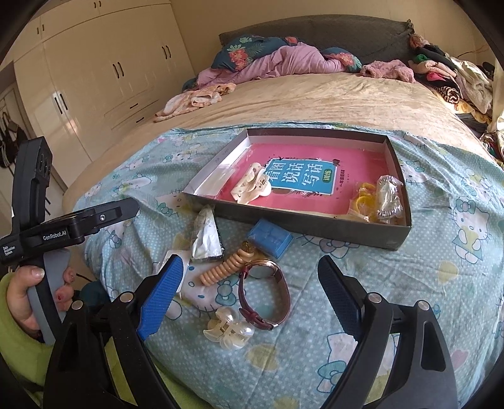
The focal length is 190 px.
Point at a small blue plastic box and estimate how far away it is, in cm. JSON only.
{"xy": [272, 239], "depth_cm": 20.3}
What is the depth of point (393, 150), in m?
0.242
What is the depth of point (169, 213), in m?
0.306
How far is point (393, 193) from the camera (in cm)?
18.2
